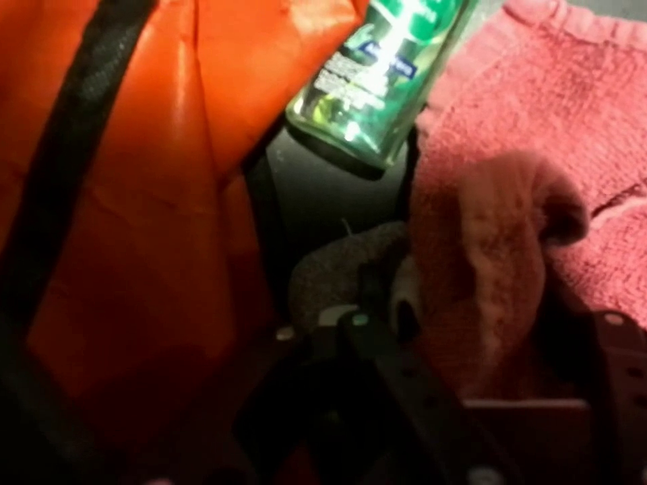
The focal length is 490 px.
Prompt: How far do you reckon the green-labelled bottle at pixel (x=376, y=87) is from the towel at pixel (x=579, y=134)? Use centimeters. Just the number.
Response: 6.4

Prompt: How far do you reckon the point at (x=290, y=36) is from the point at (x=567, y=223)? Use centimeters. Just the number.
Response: 10.0

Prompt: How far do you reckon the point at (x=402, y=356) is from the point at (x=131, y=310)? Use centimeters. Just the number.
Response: 8.1

